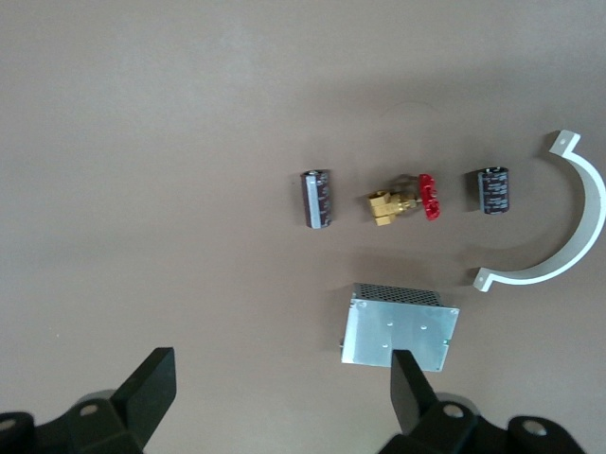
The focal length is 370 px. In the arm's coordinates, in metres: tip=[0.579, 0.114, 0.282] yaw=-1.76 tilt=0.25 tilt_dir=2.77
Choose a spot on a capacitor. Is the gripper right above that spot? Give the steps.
Capacitor: at (316, 189)
Spot straight below the gripper: (307, 209)
Gap right in the image ≈ 0.011 m
Gap up in the image ≈ 0.023 m
Image right, in the arm's axes = (cos(yaw), sin(yaw)) = (cos(-1.76), sin(-1.76)) = (-0.188, -0.982)
Image up, in the arm's axes = (-sin(yaw), cos(yaw)) = (0.982, -0.188)
Move = gap right × image right + gap up × image up = 0.011 × (-0.188, -0.982) + 0.023 × (0.982, -0.188) = (0.021, -0.015) m
Goal = tip + move = (0.579, 0.114) + (0.021, -0.015) = (0.600, 0.099) m
Length of the move = √(0.021² + (-0.015)²) = 0.026 m
Lined up (within 0.02 m)? 0.026 ≥ 0.02, so no
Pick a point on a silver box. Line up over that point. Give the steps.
Silver box: at (390, 319)
Spot straight below the gripper: (307, 209)
Gap right in the image ≈ 0.099 m
Gap up in the image ≈ -0.137 m
Image right, in the arm's axes = (cos(yaw), sin(yaw)) = (cos(-1.76), sin(-1.76)) = (-0.188, -0.982)
Image up, in the arm's axes = (-sin(yaw), cos(yaw)) = (0.982, -0.188)
Move = gap right × image right + gap up × image up = 0.099 × (-0.188, -0.982) + (-0.137) × (0.982, -0.188) = (-0.153, -0.071) m
Goal = tip + move = (0.579, 0.114) + (-0.153, -0.071) = (0.426, 0.043) m
Length of the move = √((-0.153)² + (-0.071)²) = 0.169 m
Already lined up (within 0.02 m)? 0.169 ≥ 0.02, so no
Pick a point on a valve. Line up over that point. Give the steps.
Valve: at (388, 203)
Spot straight below the gripper: (307, 209)
Gap right in the image ≈ 0.090 m
Gap up in the image ≈ 0.006 m
Image right, in the arm's axes = (cos(yaw), sin(yaw)) = (cos(-1.76), sin(-1.76)) = (-0.188, -0.982)
Image up, in the arm's axes = (-sin(yaw), cos(yaw)) = (0.982, -0.188)
Move = gap right × image right + gap up × image up = 0.090 × (-0.188, -0.982) + 0.006 × (0.982, -0.188) = (-0.011, -0.090) m
Goal = tip + move = (0.579, 0.114) + (-0.011, -0.090) = (0.568, 0.024) m
Length of the move = √((-0.011)² + (-0.090)²) = 0.091 m
Already lined up (within 0.02 m)? 0.091 ≥ 0.02, so no
